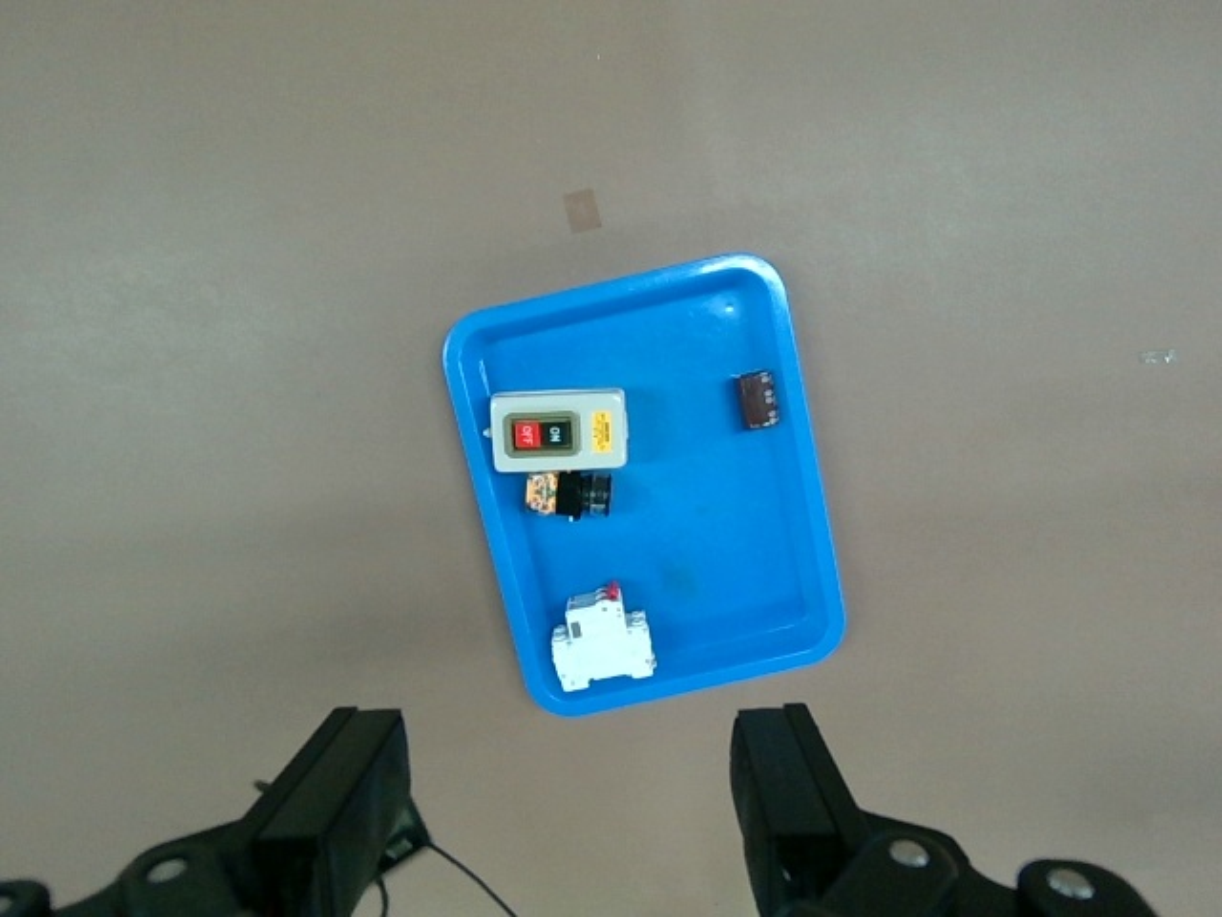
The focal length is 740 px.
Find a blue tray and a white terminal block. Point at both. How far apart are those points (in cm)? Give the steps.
Blue tray: at (715, 535), depth ≈ 61.2 cm
White terminal block: at (600, 640), depth ≈ 58.8 cm
Gap across the image ≈ 12.4 cm
Depth gap = 61.2 − 58.8 = 2.4 cm
Straight-line distance = √(gap across the image² + depth gap²) = √(12.4² + 2.4²) = 12.6 cm
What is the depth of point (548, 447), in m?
0.544
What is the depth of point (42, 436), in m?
0.590
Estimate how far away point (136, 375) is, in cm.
58.3
